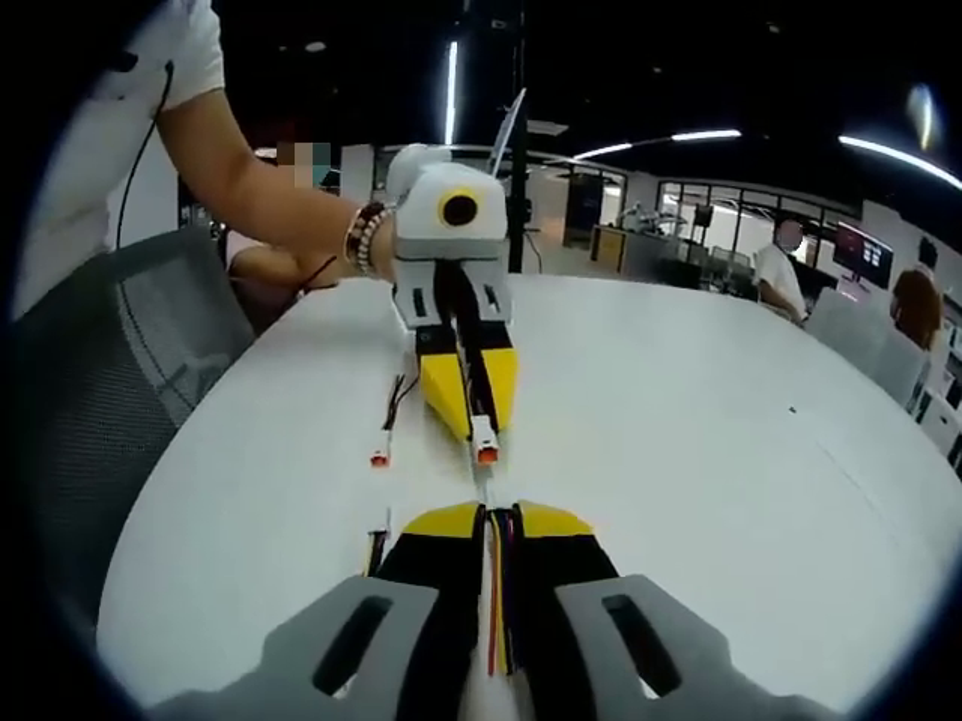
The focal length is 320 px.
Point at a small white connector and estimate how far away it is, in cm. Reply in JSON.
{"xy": [483, 434], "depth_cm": 15.9}
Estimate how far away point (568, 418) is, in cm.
22.4
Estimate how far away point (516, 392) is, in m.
0.250
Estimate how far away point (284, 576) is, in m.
0.099
